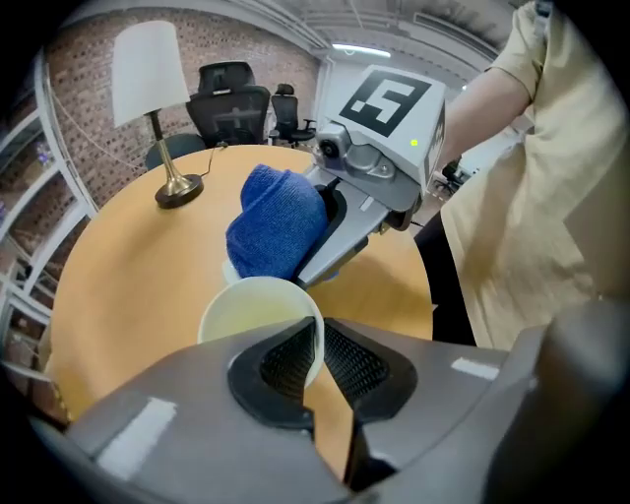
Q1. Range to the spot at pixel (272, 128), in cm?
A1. 249.2 centimetres

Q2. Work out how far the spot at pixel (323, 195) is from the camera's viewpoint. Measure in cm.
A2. 12.9 centimetres

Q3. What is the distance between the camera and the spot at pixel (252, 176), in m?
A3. 0.090 metres

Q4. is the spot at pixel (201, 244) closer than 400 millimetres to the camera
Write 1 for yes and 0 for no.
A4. 1

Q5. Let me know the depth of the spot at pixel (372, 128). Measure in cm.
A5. 7.8 centimetres

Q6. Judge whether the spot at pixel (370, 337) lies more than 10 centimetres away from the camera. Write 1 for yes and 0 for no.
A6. 0

